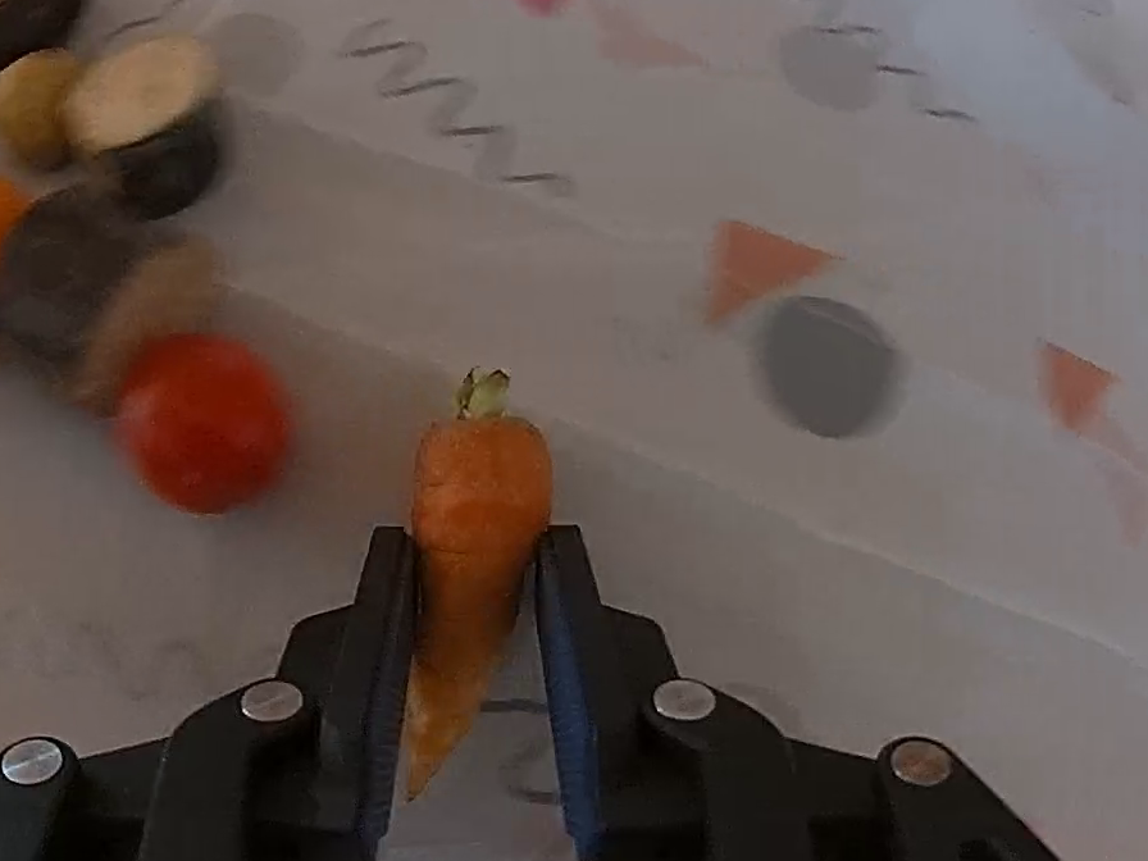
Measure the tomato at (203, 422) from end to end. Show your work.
True size ~ 2.9 cm
Edge pixels: (203, 335), (203, 513)
Size in the image = 513 - 335 = 178 px
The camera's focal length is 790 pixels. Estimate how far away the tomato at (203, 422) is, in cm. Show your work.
Depth = focal length * true size / size in the image = 790 * 2.9 / 178 = 12.9 cm
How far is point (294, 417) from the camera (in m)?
0.140
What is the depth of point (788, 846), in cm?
5.5
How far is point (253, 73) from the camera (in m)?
0.176
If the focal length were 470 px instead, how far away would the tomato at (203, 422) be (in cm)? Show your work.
Depth = focal length * true size / size in the image = 470 * 2.9 / 178 = 7.7 cm
